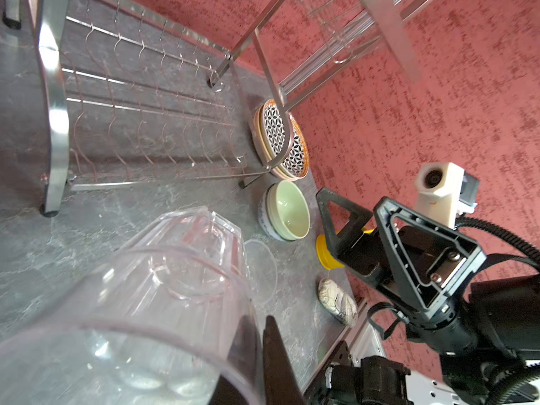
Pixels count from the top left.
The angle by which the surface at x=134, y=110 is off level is 2 deg.
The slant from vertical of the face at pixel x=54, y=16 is 1 deg.
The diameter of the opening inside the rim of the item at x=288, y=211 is 10.6 centimetres.
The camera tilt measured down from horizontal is 37 deg.
